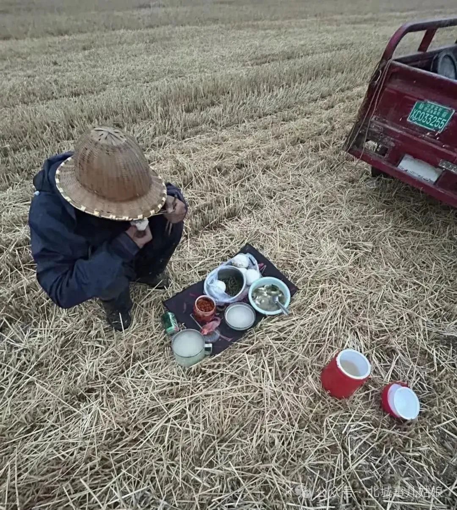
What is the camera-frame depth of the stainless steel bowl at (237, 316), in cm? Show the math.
Opposite edges: (224, 316), (255, 316)
Physical size parallel to the image plane ≈ 22.3 cm
Apparent size = 255 − 224 = 31 px
Focal length ≈ 330 px
Distance from the camera = focal length × physical size ÷ apparent size = 330 × 22.3 ÷ 31 = 237.4 cm
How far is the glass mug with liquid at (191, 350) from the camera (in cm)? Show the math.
Opposite edges: (171, 347), (212, 347)
Physical size parallel to the image plane ≈ 26.3 cm
Apparent size = 212 − 171 = 41 px
Distance from the camera = focal length × physical size ÷ apparent size = 330 × 26.3 ÷ 41 = 211.7 cm
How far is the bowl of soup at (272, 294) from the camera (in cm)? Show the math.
Opposite edges: (248, 295), (290, 295)
Physical size parallel to the image plane ≈ 31.8 cm
Apparent size = 290 − 248 = 42 px
Distance from the camera = focal length × physical size ÷ apparent size = 330 × 31.8 ÷ 42 = 249.9 cm
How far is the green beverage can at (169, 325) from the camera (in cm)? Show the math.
Opposite edges: (165, 311), (174, 335)
Physical size parallel to the image plane ≈ 16.8 cm
Apparent size = √((174 − 165)² + (335 − 311)²) = 26 px
Distance from the camera = focal length × physical size ÷ apparent size = 330 × 16.8 ÷ 26 = 213.2 cm
